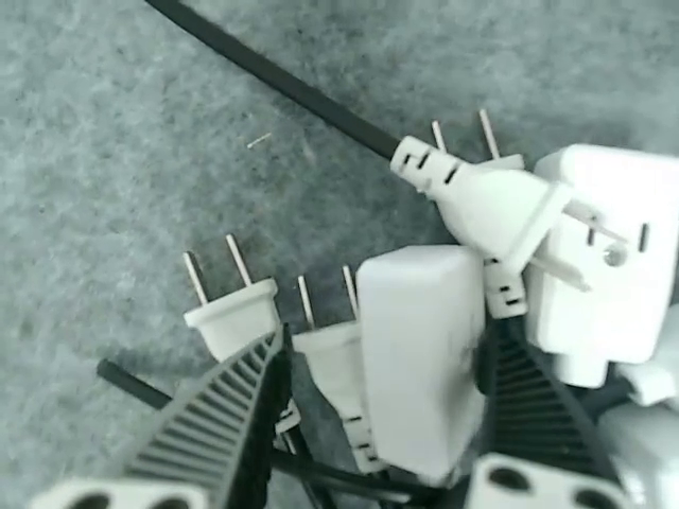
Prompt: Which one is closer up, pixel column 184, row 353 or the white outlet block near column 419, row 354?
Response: The white outlet block near column 419, row 354 is closest.

